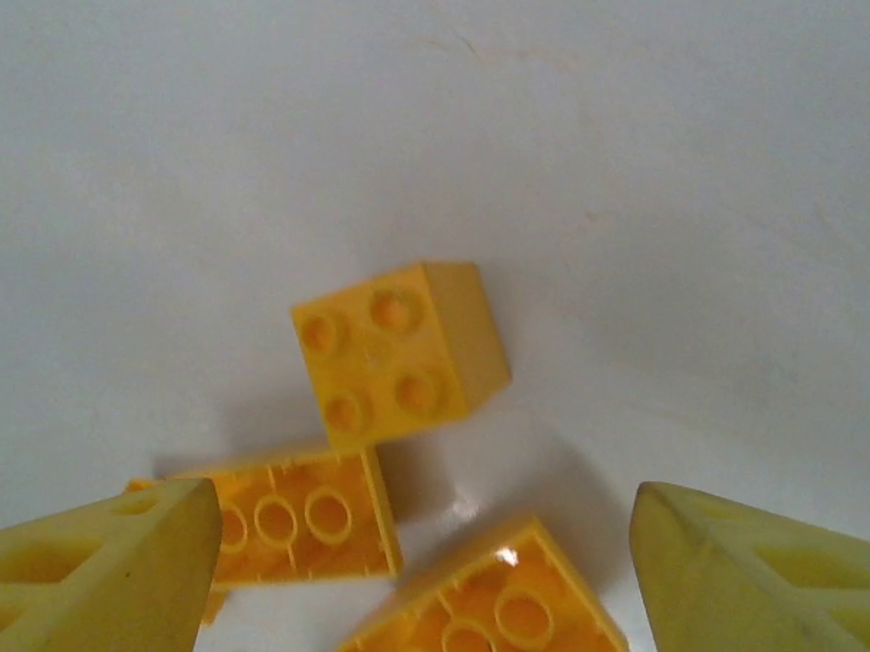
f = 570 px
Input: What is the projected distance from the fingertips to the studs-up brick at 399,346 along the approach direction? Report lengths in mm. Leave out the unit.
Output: 27
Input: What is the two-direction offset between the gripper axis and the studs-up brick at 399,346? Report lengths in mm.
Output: left by 5 and up by 15
